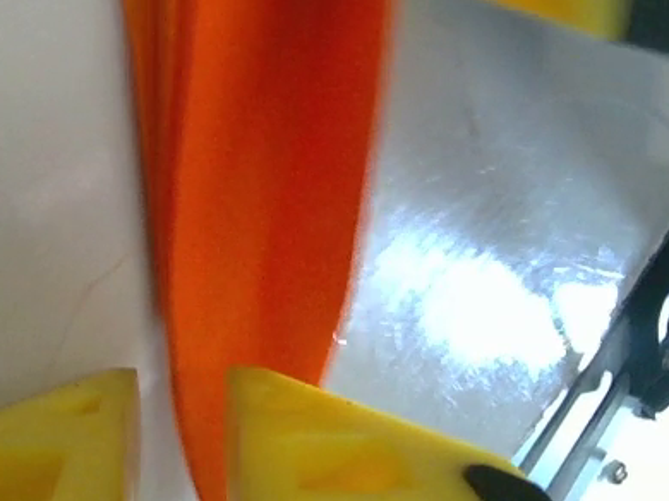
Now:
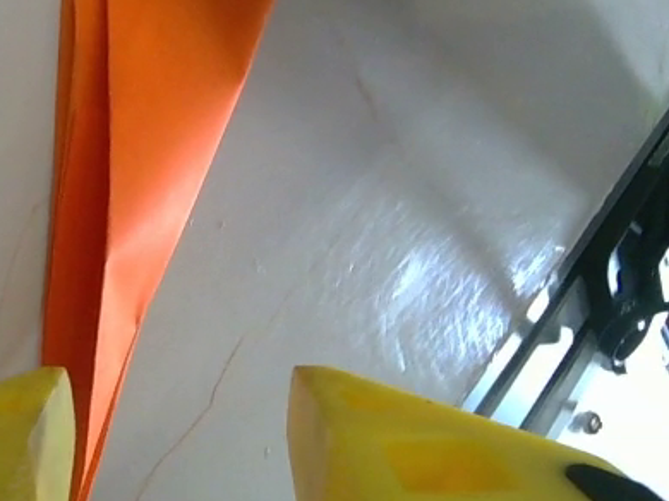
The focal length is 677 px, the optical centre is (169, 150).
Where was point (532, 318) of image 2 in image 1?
[581, 367]
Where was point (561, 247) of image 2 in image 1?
[620, 290]
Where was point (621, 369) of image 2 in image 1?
[650, 415]
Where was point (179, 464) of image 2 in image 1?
out of view
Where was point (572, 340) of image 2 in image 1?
[609, 386]
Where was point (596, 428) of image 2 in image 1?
[620, 478]
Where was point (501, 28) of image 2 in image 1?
[609, 47]
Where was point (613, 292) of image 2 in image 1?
[661, 339]
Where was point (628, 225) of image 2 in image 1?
out of view
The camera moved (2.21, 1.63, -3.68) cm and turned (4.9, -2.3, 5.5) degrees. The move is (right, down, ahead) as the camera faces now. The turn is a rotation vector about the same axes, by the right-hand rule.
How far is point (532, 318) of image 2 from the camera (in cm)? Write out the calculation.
Same point in image 1: (581, 367)
Lens distortion: small
Corrected for the turn = (581, 367) rotated by (-4.9, 2.3, -5.5) degrees = (655, 395)
Shift in x = 655 − 532 = 123 px
Pixels from centre = 655 − 169 = 486 px
Depth = (focal length × move right − pixels from centre × move ahead) / shift = (677 × 2.21 − 486 × (-3.68)) / 123 = (1496.17 − (-1788.48)) / 123 = 3284.65 / 123 = 26.7 cm
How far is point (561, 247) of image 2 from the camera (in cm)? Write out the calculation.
Same point in image 1: (620, 290)
Lens distortion: too large to triangulate
Depth by eye ≈ 27.5 cm
